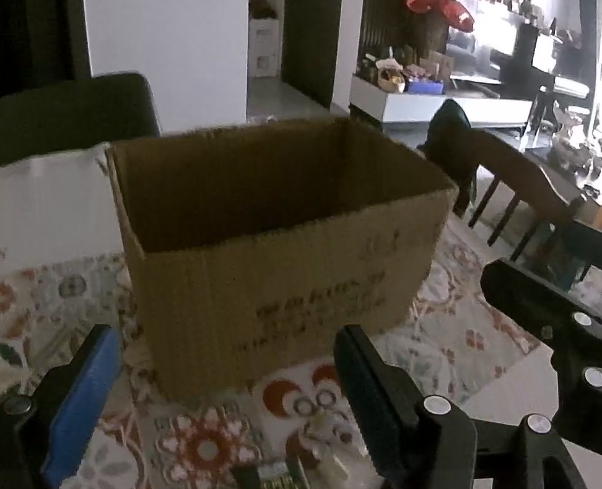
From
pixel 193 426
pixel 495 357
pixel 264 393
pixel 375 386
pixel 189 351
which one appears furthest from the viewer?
pixel 495 357

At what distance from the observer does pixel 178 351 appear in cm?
22.3

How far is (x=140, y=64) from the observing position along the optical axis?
1165 mm

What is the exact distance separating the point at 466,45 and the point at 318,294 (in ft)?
10.610

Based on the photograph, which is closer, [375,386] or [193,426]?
[375,386]

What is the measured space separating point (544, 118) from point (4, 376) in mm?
4441

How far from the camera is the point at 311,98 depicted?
3135 mm

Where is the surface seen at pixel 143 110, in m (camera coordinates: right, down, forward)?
(-0.278, -0.245, 0.615)

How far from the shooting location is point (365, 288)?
27.8 cm

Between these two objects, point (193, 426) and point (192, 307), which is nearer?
point (192, 307)

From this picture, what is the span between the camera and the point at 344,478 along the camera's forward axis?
23.5 cm

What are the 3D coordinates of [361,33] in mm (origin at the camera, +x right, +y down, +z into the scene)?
(471, -1422, 2304)

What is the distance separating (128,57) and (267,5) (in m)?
2.728

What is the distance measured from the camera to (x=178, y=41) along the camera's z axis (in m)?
1.180

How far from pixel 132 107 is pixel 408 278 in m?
0.561

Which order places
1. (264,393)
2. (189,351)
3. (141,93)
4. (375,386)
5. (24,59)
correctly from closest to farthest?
(375,386) → (189,351) → (264,393) → (141,93) → (24,59)

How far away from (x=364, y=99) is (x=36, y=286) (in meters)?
2.425

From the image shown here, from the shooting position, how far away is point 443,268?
43.7cm

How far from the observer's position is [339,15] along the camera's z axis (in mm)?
2456

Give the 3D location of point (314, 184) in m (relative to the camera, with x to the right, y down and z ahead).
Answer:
(0.014, -0.061, 0.387)

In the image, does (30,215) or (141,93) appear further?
(141,93)

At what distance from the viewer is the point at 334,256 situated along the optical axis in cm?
23.4

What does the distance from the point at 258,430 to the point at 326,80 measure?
2.982 meters
